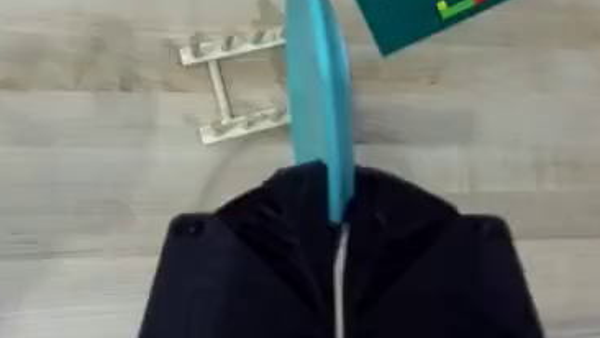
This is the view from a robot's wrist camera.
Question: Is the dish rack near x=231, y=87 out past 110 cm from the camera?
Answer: No

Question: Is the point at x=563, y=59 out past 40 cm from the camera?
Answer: Yes

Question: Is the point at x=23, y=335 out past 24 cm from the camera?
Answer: Yes

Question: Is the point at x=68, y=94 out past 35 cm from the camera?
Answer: Yes

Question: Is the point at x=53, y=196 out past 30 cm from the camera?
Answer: Yes

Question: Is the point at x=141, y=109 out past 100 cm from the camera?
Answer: No

